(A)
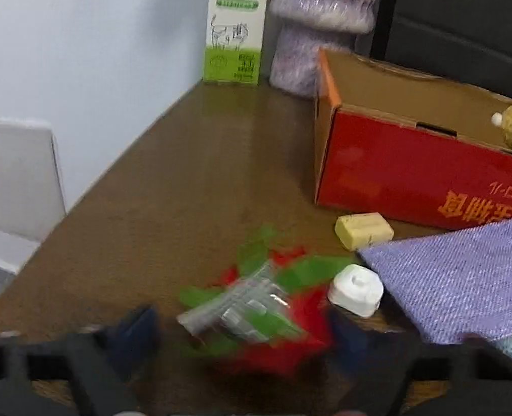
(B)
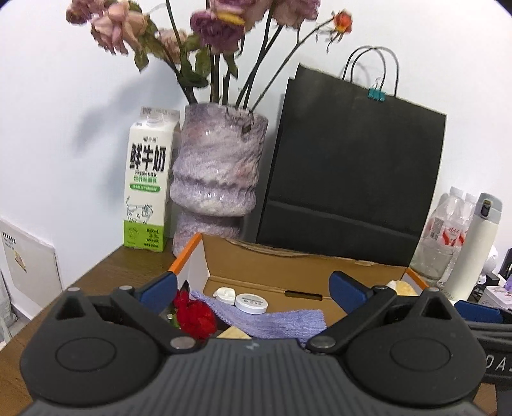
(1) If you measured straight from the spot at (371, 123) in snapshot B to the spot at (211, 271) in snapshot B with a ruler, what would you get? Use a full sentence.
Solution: Measured point to point, the spot at (371, 123) in snapshot B and the spot at (211, 271) in snapshot B are 31.7 cm apart.
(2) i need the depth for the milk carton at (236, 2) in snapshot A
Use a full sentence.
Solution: The distance between the lens and the milk carton at (236, 2) in snapshot A is 41.9 cm.
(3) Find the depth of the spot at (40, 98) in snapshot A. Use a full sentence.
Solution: The depth of the spot at (40, 98) in snapshot A is 65.1 cm.
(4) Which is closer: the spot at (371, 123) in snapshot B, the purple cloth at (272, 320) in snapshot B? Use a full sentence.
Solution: Checking the spot at (371, 123) in snapshot B against the purple cloth at (272, 320) in snapshot B, the one with less depth is the purple cloth at (272, 320) in snapshot B.
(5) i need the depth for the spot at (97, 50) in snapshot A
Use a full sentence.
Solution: The depth of the spot at (97, 50) in snapshot A is 58.4 cm.
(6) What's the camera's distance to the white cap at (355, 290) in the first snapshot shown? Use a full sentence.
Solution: The range from the camera to the white cap at (355, 290) in the first snapshot shown is 18.2 cm.
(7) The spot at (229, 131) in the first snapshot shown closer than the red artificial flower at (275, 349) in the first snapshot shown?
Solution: Nope
